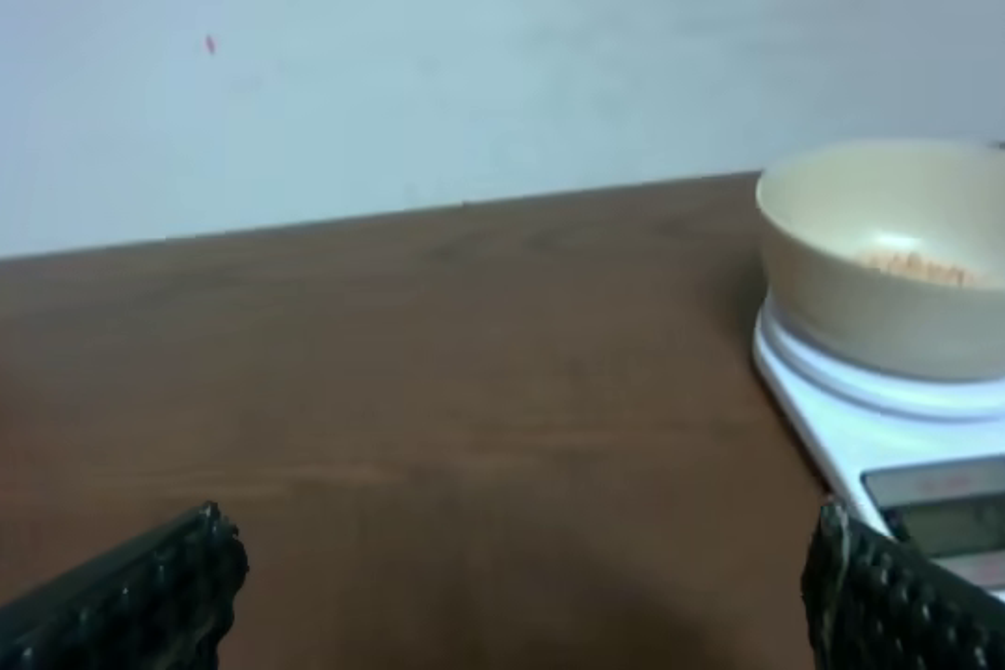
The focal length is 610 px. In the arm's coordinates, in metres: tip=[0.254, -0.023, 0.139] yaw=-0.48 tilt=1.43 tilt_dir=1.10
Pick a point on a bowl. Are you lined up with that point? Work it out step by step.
Bowl: pixel (942, 252)
Spot straight below the gripper: below the image
Error right in the image ≈ 0.235 m
Error up in the image ≈ 0.260 m
Image right, in the arm's axes = (cos(yaw), sin(yaw)) = (cos(-0.48), sin(-0.48)) = (0.887, -0.462)
Image up, in the arm's axes = (-sin(yaw), cos(yaw)) = (0.462, 0.887)
Move = error right × image right + error up × image up = 0.235 × (0.887, -0.462) + 0.260 × (0.462, 0.887) = (0.329, 0.122) m
Target = tip + move = (0.254, -0.023) + (0.329, 0.122) = (0.583, 0.099) m
Length of the move = √(0.329² + 0.122²) = 0.351 m
Lined up (within 0.02 m)? 0.351 ≥ 0.02, so no
